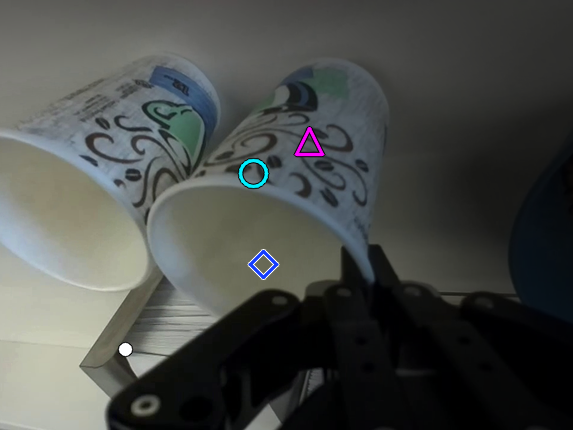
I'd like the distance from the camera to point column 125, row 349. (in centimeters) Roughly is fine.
roughly 32 cm
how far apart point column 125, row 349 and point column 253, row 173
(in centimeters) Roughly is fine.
roughly 23 cm
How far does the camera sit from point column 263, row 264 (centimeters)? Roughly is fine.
roughly 20 cm
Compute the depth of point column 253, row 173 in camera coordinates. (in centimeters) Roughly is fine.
roughly 14 cm
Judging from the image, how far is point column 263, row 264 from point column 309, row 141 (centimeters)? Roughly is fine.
roughly 6 cm
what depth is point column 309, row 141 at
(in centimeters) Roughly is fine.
roughly 16 cm
